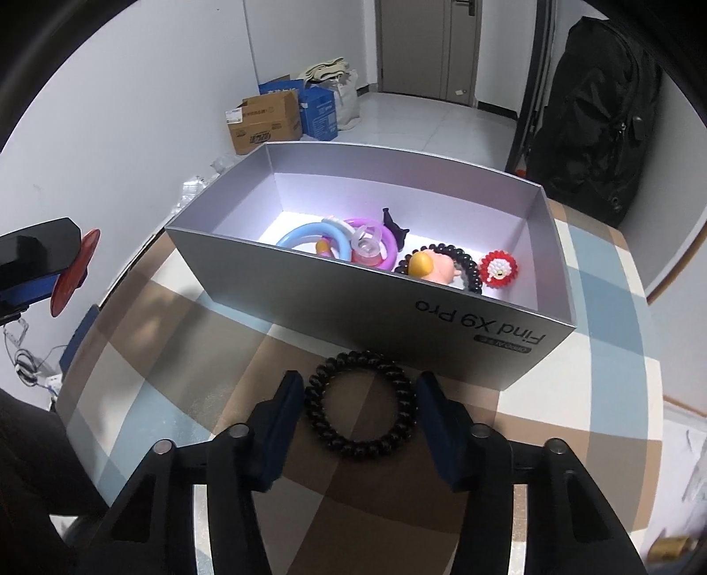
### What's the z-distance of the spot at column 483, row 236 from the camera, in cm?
Approximately 16 centimeters.

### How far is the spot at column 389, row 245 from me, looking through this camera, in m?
The spot at column 389, row 245 sits about 0.16 meters away.

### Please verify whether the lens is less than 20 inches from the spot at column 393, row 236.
Yes.

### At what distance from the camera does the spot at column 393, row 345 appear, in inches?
It's 5 inches away.

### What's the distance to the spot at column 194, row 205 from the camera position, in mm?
Close to 121 millimeters.

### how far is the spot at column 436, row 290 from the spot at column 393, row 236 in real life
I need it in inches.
The distance is about 4 inches.

